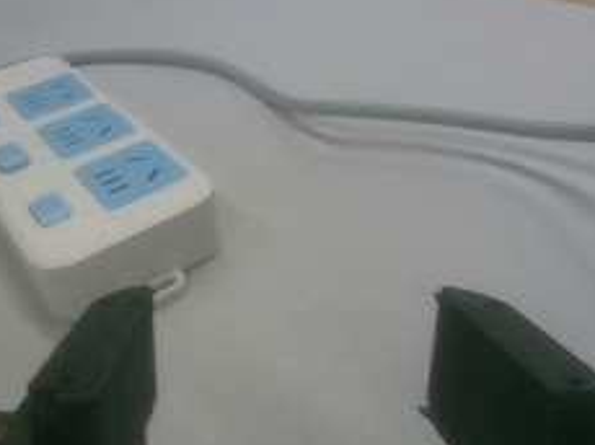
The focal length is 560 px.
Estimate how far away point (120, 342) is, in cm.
8.1
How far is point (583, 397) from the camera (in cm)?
6.7
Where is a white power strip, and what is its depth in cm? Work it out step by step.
Position in the image: (94, 195)
Edge pixels: (2, 227), (155, 135)
Size in the image = √((155 - 2)² + (227 - 135)²) = 179 px
Actual size ≈ 7.1 cm
Depth = focal length × actual size / size in the image = 560 × 7.1 / 179 = 22.2 cm
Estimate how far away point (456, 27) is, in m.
0.353
